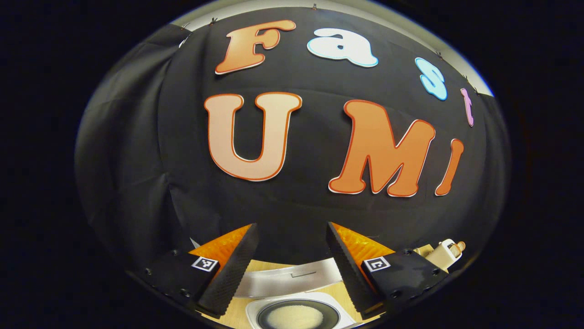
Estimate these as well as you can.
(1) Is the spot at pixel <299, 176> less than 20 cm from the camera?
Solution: No
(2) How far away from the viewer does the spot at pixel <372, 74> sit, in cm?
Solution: 29.7 cm
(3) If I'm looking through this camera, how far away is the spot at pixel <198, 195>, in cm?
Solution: 53.2 cm
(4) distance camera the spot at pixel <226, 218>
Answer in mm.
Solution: 520 mm
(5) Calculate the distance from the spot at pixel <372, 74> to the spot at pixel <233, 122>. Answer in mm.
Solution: 439 mm
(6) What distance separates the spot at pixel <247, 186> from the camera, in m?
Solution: 0.440 m
